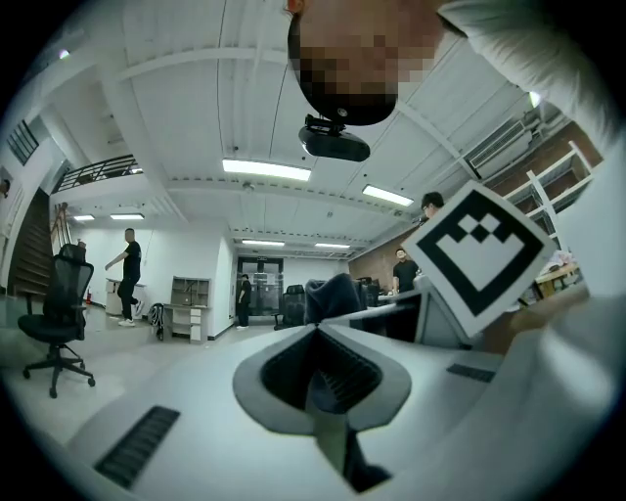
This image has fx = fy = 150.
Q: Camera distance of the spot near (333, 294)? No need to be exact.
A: 15 centimetres.
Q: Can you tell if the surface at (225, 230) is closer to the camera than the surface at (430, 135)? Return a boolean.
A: False
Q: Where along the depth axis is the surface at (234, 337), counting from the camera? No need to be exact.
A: 305 centimetres.
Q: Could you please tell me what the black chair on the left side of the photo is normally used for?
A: It is normally used for sitting on, usually at a desk.
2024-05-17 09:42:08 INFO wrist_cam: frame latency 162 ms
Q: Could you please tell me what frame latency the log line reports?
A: The log line reports a frame latency of 162 ms.
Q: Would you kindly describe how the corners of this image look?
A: The corners are dark because the wide-angle lens gives a rounded view.
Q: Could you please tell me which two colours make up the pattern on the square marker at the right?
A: The pattern on the marker is black and white.
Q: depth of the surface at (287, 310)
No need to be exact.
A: 275 centimetres.
